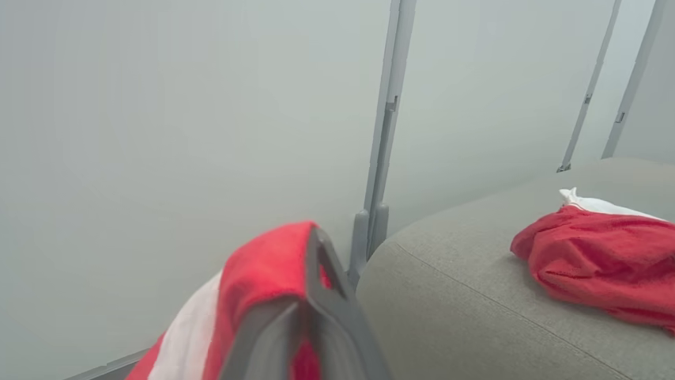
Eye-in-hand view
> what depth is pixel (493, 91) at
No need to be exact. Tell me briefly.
Looks like 1100 millimeters.
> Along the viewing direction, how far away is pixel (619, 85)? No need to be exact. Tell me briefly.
Looks like 1455 millimeters.
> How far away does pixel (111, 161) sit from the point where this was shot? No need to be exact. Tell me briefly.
Somewhere near 522 millimeters.
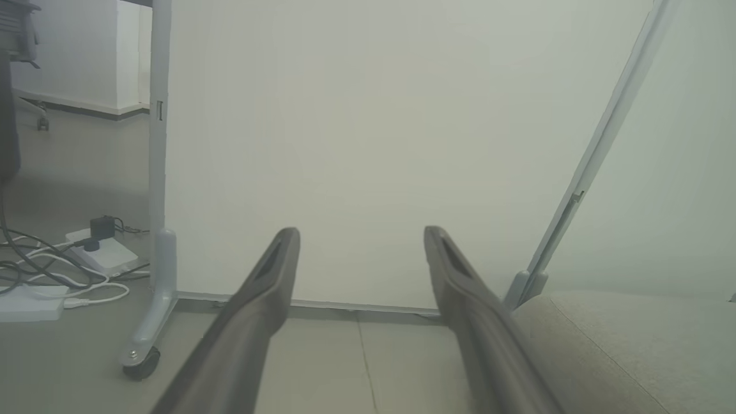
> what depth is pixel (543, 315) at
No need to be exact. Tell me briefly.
Looks like 584 millimeters.
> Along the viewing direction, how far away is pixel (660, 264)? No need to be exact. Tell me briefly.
Looks like 1035 millimeters.
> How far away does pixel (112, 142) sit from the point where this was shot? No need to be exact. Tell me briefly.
Somewhere near 1793 millimeters.
